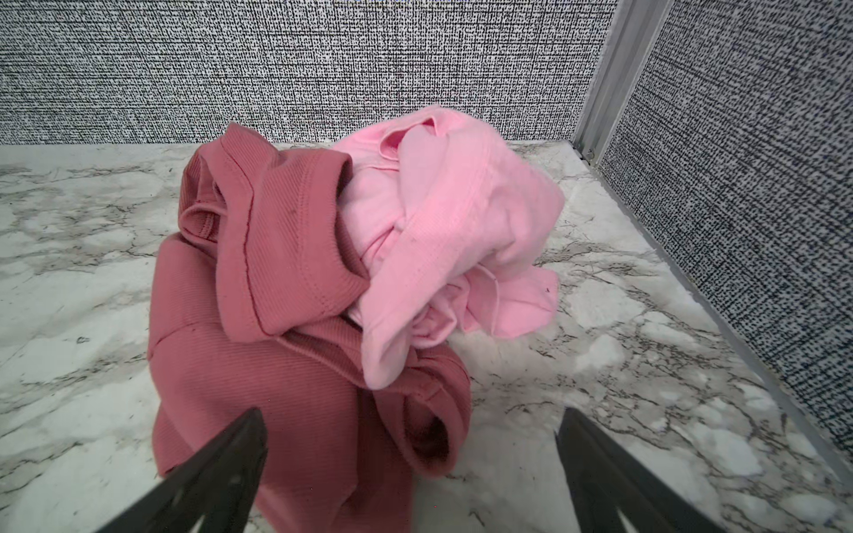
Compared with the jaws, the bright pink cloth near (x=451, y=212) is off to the right.
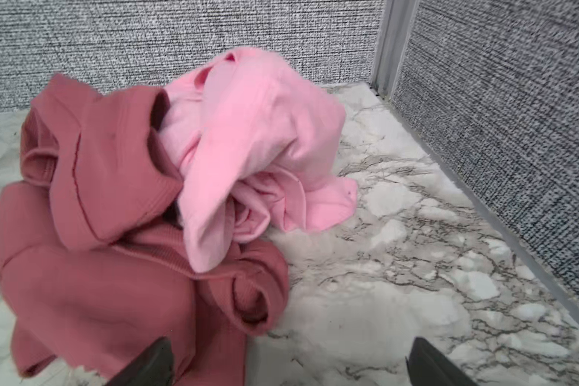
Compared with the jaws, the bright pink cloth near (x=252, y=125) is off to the left.
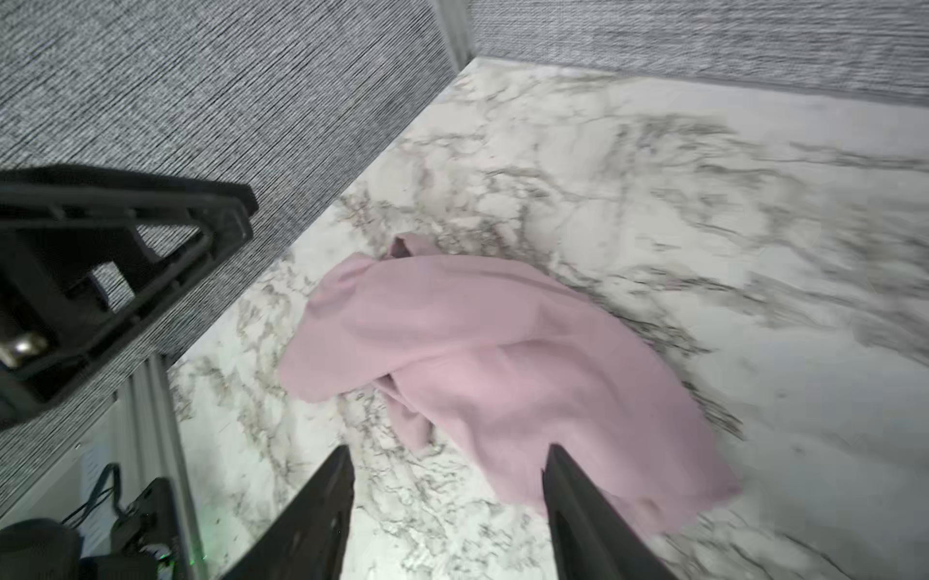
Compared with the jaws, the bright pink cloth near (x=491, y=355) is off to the right.
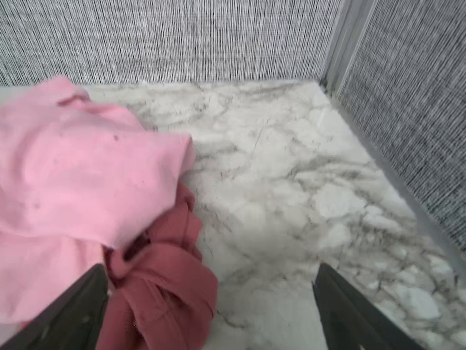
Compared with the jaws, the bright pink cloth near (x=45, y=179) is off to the left.
